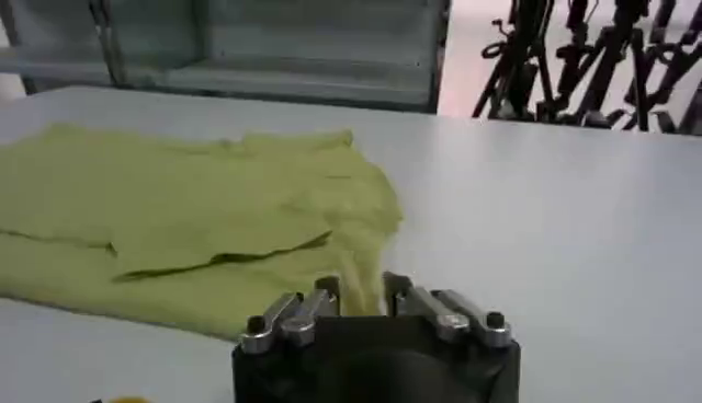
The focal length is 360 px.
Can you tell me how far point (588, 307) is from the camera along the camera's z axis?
0.807 ft

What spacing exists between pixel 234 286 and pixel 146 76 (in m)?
1.205

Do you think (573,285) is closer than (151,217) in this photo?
Yes

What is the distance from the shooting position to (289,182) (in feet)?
1.292

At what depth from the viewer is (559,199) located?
376 mm

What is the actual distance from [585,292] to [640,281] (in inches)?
1.95

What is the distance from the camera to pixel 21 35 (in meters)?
1.614

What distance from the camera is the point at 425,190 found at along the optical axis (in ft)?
1.278

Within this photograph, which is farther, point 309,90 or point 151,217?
point 309,90

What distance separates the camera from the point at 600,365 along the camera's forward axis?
20.7cm

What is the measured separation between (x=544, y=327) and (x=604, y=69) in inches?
44.46

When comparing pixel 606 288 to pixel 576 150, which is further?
pixel 576 150

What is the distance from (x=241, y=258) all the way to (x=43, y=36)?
79.86 inches

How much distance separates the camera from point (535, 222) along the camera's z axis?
33.6 cm

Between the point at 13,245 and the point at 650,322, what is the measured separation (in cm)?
47.6

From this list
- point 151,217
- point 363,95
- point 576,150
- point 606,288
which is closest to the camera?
point 606,288

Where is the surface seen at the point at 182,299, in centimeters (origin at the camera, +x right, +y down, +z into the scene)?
(-11.5, 6.1, 24.1)

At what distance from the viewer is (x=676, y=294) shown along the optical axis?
258 mm

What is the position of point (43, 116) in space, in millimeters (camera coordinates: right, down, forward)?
(-512, -151, 590)

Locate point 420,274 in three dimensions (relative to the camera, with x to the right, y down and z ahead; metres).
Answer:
(0.049, 0.049, 0.272)

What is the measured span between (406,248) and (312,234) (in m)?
0.079

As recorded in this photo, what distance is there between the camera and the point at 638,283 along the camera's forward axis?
0.268 metres

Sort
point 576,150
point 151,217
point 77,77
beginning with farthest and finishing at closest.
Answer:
1. point 77,77
2. point 576,150
3. point 151,217
